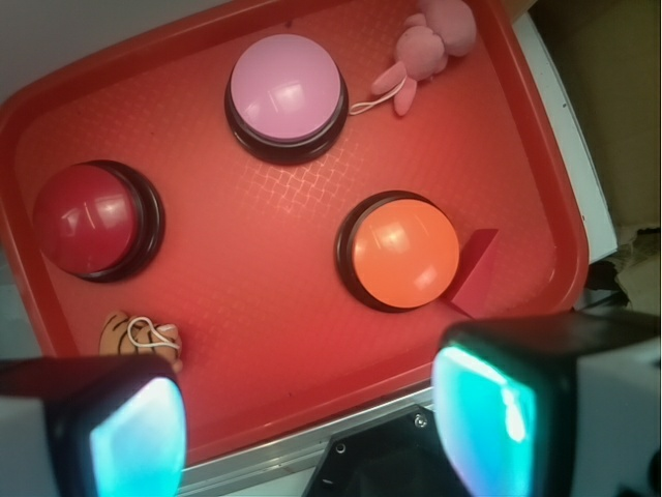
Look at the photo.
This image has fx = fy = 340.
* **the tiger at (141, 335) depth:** 219 mm.
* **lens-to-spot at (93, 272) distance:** 221 mm.
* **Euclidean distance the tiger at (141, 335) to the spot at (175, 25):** 219 mm.
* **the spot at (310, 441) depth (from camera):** 258 mm.
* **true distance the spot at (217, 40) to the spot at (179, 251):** 159 mm.
